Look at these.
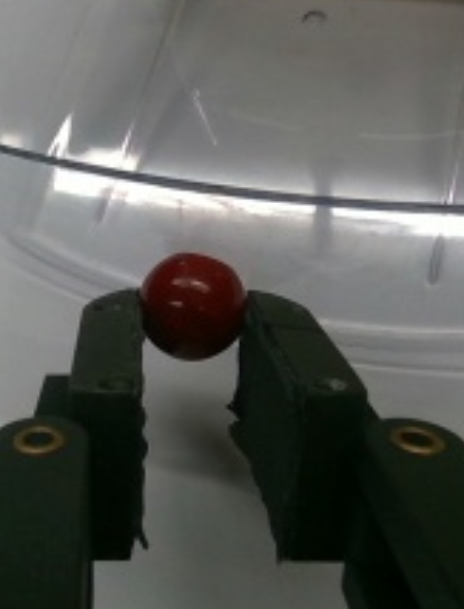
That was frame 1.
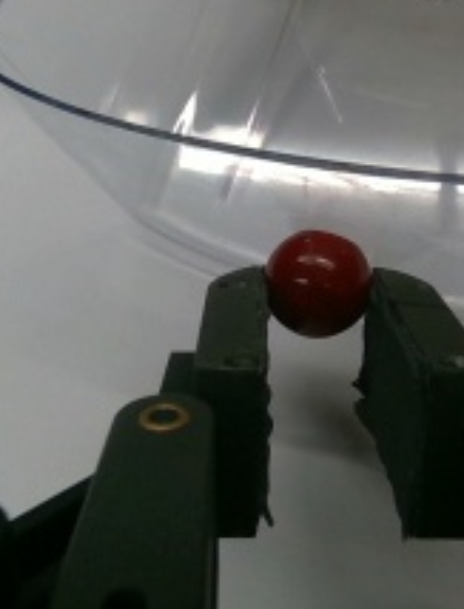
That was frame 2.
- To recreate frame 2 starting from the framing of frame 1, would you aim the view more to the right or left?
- Left
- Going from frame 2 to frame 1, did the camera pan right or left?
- Right
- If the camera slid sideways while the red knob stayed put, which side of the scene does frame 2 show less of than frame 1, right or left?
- Right
